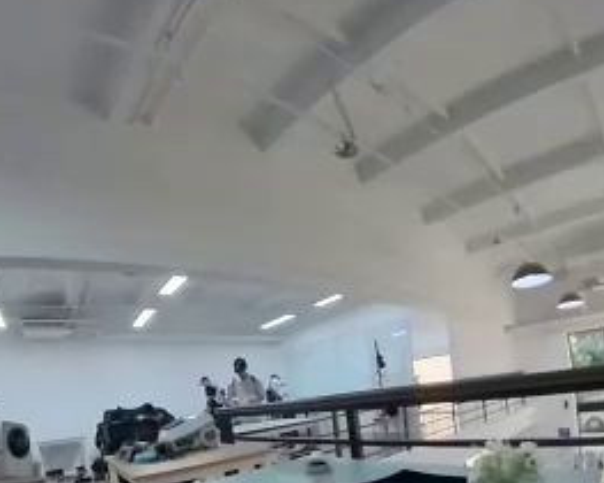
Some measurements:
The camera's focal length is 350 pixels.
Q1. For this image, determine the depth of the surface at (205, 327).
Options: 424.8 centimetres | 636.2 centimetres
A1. 636.2 centimetres

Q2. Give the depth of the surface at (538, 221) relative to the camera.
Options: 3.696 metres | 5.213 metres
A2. 5.213 metres

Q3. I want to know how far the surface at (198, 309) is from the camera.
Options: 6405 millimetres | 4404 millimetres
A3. 6405 millimetres

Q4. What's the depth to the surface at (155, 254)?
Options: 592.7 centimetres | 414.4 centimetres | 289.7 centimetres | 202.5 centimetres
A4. 289.7 centimetres

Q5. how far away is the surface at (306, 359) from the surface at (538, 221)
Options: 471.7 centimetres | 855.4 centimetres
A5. 471.7 centimetres

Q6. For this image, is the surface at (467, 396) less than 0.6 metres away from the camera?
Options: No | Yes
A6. No

